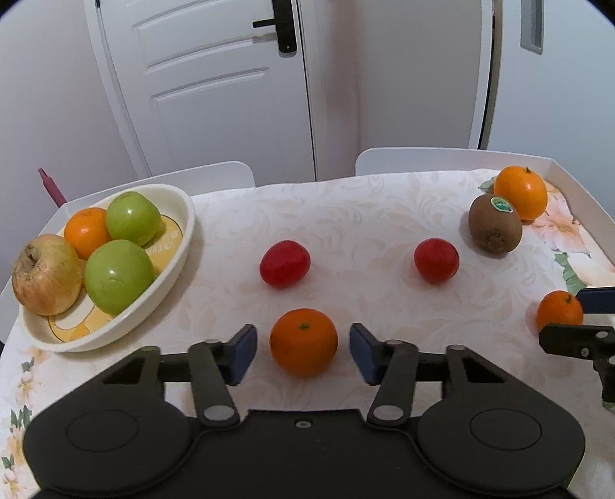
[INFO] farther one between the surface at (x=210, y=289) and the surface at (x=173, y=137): the surface at (x=173, y=137)
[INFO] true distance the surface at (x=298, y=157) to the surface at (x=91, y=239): 106.7 centimetres
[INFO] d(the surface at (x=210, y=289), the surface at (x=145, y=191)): 15.1 centimetres
